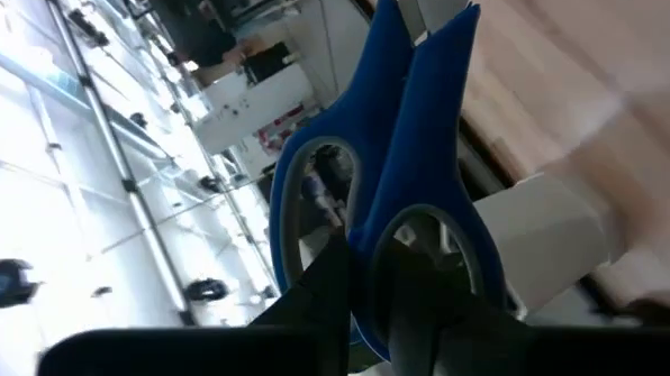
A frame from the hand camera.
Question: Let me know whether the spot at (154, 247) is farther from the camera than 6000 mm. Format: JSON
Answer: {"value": false}

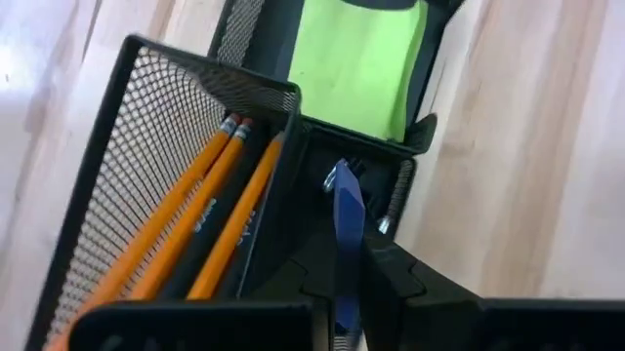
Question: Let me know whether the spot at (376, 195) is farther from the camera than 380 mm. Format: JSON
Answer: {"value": false}

